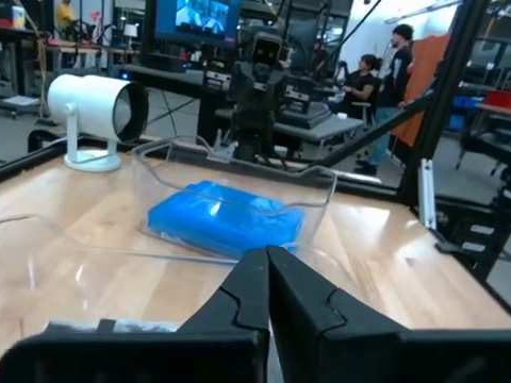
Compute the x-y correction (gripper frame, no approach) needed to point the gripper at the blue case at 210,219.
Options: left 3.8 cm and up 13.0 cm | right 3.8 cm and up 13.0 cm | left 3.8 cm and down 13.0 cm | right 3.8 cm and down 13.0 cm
left 3.8 cm and down 13.0 cm
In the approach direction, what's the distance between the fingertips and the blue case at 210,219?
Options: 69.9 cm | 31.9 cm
31.9 cm
